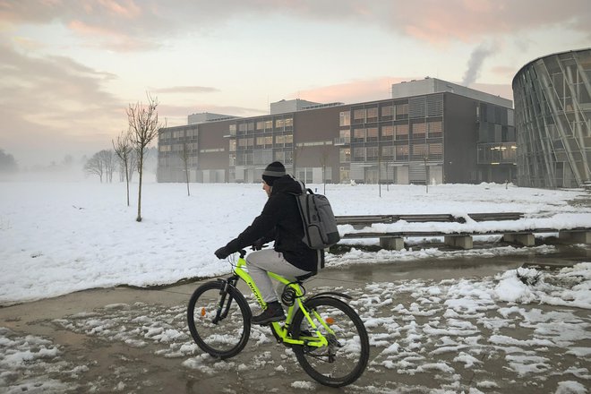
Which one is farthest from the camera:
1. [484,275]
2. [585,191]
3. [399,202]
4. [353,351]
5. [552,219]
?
[585,191]

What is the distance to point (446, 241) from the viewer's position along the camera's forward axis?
1368 centimetres

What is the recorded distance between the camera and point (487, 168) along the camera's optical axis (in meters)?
74.9

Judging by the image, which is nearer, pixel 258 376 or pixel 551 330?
pixel 258 376

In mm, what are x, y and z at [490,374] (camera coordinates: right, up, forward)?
(1879, -1715, 4301)

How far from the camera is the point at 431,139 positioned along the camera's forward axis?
222 feet

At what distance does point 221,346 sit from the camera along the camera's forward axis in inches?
200

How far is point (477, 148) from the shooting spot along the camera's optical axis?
73.4 meters

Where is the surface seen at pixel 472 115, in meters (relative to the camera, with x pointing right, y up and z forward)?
(28.79, 13.19, 72.56)

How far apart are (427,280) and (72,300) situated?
6.43 metres

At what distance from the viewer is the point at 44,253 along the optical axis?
11305 millimetres

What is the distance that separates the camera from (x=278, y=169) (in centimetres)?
452

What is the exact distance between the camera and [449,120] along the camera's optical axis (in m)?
67.4

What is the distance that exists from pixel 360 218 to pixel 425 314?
21.1 ft

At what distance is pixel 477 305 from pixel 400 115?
2638 inches

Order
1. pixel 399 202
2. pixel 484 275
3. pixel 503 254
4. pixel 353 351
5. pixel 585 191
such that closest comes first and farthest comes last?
1. pixel 353 351
2. pixel 484 275
3. pixel 503 254
4. pixel 399 202
5. pixel 585 191

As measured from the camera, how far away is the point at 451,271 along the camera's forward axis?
9555 mm

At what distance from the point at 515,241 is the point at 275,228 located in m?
11.8

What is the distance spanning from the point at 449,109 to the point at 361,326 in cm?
6889

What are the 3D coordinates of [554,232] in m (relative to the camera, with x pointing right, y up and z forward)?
(8.46, -1.15, 14.55)

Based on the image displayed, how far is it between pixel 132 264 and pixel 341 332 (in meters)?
7.72

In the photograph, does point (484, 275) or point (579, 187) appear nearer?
point (484, 275)
